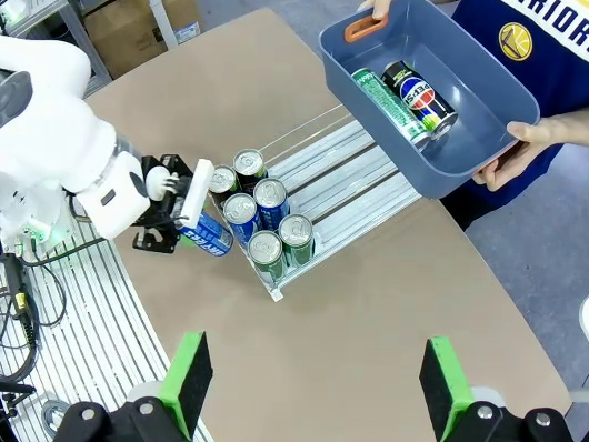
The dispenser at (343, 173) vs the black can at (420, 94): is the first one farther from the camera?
yes
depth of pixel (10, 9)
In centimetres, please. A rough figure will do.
Depth: 124 centimetres.
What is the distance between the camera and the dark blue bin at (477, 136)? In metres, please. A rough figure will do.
Approximately 0.52 metres.
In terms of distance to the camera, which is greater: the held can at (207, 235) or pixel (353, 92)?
The held can at (207, 235) is deeper.
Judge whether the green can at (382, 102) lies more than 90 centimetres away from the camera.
no
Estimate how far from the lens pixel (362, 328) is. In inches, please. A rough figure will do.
The camera is 27 inches from pixel (362, 328).
